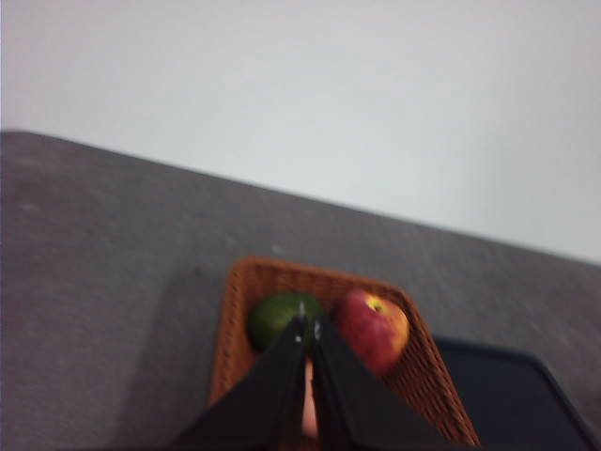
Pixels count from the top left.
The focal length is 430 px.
How far off is the point at (539, 49) from whoever took this picture (cm)? Round it. Return JSON.
Answer: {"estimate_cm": 67}
Is the point at (198, 134) more distant from the camera than 100 cm? Return JSON.
Answer: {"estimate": false}
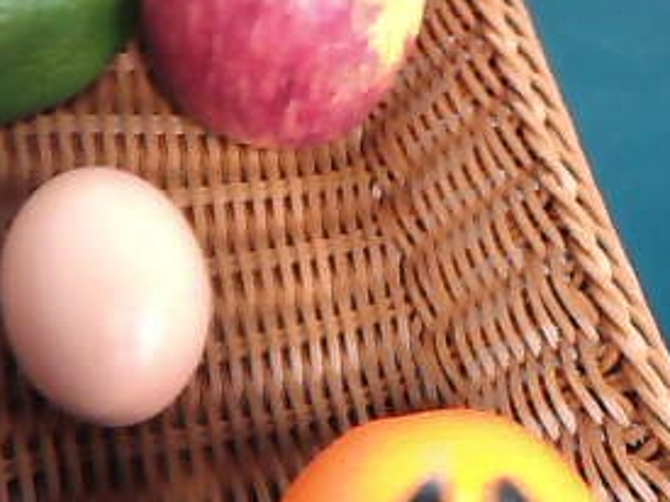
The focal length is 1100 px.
How far off is the point at (403, 454) from whoever took this picture (cm)? Round it. Return JSON.
Answer: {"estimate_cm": 22}
Is the point at (215, 391) more distant from the camera than 40 cm? Return JSON.
Answer: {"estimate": false}
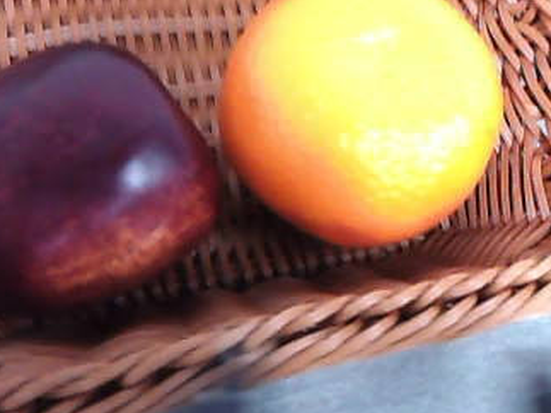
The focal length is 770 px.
How far off is the point at (185, 203) from whoever took this picture (cm)? Round it. Return JSON.
Answer: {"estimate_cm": 19}
Is the point at (502, 395) more distant from the camera than 54 cm? Return JSON.
Answer: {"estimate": false}
